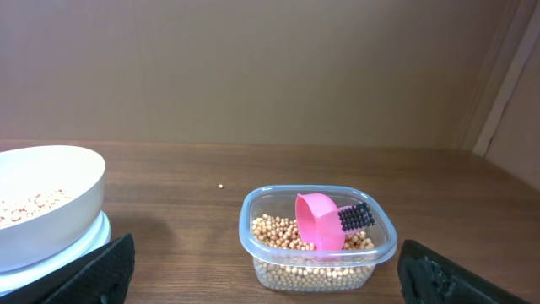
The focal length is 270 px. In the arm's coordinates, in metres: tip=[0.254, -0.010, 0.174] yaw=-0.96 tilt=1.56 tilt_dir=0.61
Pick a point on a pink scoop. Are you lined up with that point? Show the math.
Pink scoop: pixel (315, 205)
Going straight down, the gripper lands: below the picture
Error right in the picture: about 0.053 m
Error up in the picture: about 0.162 m
Picture right, in the arm's axes = (cos(yaw), sin(yaw)) = (cos(-0.96), sin(-0.96)) = (0.574, -0.819)
Picture up, in the arm's axes = (-sin(yaw), cos(yaw)) = (0.819, 0.574)
Move = error right * picture right + error up * picture up = 0.053 * (0.574, -0.819) + 0.162 * (0.819, 0.574) = (0.163, 0.050) m
Target = tip + move = (0.254, -0.010) + (0.163, 0.050) = (0.417, 0.040) m
Distance to move = sqrt(0.163^2 + 0.050^2) = 0.170 m
Lined up (within 0.02 m)? 0.170 >= 0.02, so no
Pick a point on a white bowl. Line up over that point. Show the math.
White bowl: pixel (47, 168)
Going straight down, the gripper lands: below the picture
Error right in the picture: about -0.279 m
Error up in the picture: about 0.231 m
Picture right, in the arm's axes = (cos(yaw), sin(yaw)) = (cos(-0.96), sin(-0.96)) = (0.574, -0.819)
Picture up, in the arm's axes = (-sin(yaw), cos(yaw)) = (0.819, 0.574)
Move = error right * picture right + error up * picture up = -0.279 * (0.574, -0.819) + 0.231 * (0.819, 0.574) = (0.029, 0.361) m
Target = tip + move = (0.254, -0.010) + (0.029, 0.361) = (0.283, 0.351) m
Distance to move = sqrt(0.029^2 + 0.361^2) = 0.362 m
Lined up before moving (within 0.02 m)? 0.362 >= 0.02, so no
